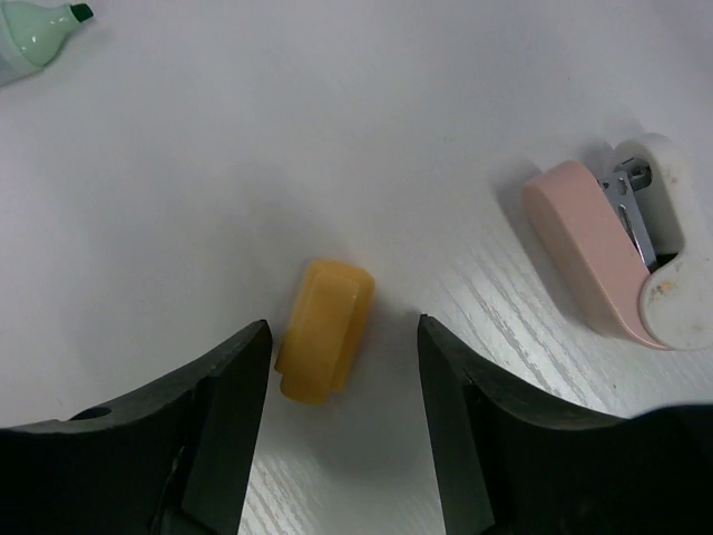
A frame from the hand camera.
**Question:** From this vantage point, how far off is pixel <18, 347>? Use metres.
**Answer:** Approximately 0.153 m.

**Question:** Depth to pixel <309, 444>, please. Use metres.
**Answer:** Pixel <309, 444> sits about 0.150 m away.

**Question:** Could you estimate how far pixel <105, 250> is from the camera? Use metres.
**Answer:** Estimated at 0.153 m.

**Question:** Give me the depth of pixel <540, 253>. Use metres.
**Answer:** Around 0.151 m.

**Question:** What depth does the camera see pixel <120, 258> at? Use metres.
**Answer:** Roughly 0.153 m.

